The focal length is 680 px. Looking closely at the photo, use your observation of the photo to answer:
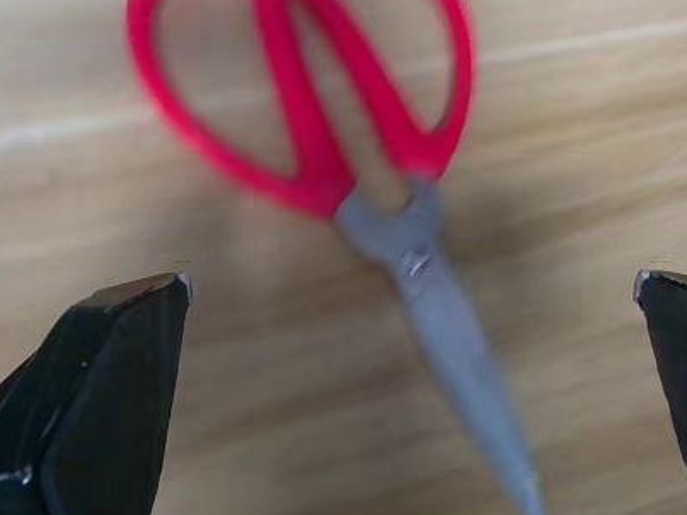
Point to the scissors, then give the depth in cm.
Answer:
[329, 125], 17.0 cm

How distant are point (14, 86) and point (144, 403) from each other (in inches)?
4.40

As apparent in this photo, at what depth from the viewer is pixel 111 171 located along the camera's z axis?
0.16 metres

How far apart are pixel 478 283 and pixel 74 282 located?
0.305ft

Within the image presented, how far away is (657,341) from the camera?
0.10 metres

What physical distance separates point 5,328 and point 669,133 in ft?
0.58

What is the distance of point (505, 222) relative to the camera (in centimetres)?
16.9

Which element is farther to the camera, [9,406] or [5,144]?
[5,144]

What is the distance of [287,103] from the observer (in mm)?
167

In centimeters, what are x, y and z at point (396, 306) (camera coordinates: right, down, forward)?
(1.2, 1.2, 15.9)

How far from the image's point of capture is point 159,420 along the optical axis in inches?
3.57

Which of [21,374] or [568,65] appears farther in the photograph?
[568,65]

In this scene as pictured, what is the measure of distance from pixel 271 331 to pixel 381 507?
0.147ft

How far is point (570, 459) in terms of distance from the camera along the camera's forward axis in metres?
0.15

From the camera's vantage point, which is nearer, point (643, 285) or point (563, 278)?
point (643, 285)

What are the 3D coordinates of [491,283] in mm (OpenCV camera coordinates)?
(36, 7, 163)

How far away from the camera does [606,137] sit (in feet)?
0.60

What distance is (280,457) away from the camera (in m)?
0.14
